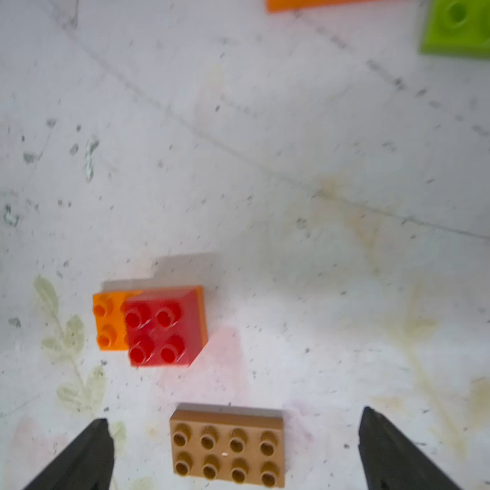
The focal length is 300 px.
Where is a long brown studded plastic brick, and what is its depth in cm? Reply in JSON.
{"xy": [225, 440], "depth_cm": 16.4}
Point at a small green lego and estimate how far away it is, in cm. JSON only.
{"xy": [468, 26], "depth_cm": 11.9}
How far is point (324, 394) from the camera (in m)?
0.159
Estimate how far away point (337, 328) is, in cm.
15.4
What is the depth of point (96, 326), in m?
0.185
